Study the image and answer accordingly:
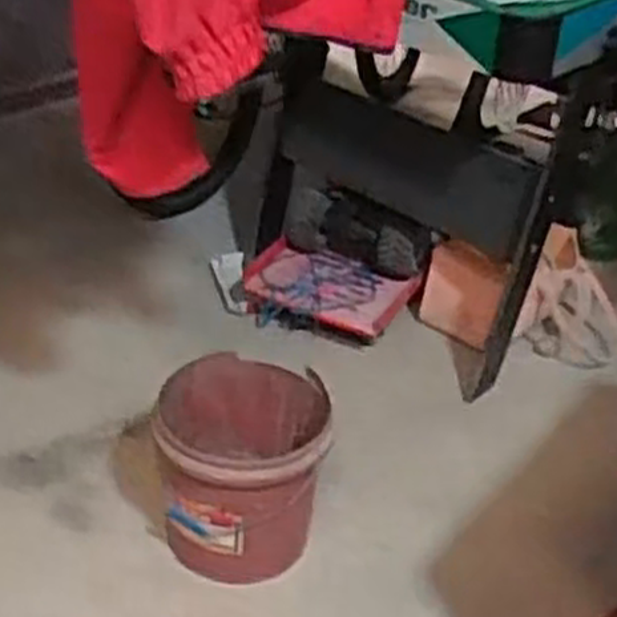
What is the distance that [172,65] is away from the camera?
0.997 meters

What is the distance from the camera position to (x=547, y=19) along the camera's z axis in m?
1.699

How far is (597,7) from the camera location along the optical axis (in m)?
1.795

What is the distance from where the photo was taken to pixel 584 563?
1.682m

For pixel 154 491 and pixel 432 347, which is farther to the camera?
pixel 432 347

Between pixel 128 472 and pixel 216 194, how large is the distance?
3.068ft

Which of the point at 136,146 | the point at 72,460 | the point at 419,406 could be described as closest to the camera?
the point at 136,146

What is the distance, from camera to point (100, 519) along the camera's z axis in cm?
167.0

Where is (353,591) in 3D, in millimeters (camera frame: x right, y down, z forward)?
(70, 446, 1639)

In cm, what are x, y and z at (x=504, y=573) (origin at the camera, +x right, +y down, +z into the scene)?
(30.9, 41.9, 164.7)

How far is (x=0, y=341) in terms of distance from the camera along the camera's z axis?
2.241 metres

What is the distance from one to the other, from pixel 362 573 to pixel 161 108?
2.910 feet

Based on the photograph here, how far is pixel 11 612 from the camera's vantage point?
1.487 m

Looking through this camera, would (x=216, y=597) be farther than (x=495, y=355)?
No

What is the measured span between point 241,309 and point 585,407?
0.751 metres

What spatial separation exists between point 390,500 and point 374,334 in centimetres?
49.5

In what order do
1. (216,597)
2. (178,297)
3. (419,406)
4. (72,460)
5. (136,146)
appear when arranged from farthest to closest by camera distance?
(178,297)
(419,406)
(72,460)
(216,597)
(136,146)

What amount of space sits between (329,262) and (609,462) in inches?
32.09

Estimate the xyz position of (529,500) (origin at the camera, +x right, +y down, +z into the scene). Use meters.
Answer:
(0.361, 0.314, 1.710)

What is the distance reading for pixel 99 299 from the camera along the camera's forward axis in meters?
2.326

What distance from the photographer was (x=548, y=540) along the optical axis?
66.40 inches

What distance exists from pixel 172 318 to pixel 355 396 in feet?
1.557

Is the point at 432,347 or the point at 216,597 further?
the point at 432,347
